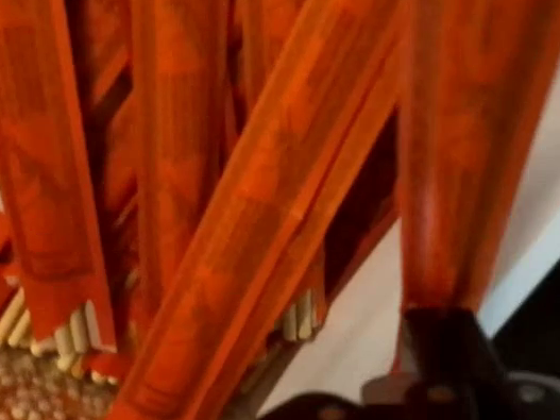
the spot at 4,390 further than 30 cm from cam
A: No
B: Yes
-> A
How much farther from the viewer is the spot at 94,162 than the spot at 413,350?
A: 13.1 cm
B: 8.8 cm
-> B
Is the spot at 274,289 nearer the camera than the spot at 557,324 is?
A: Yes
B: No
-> A
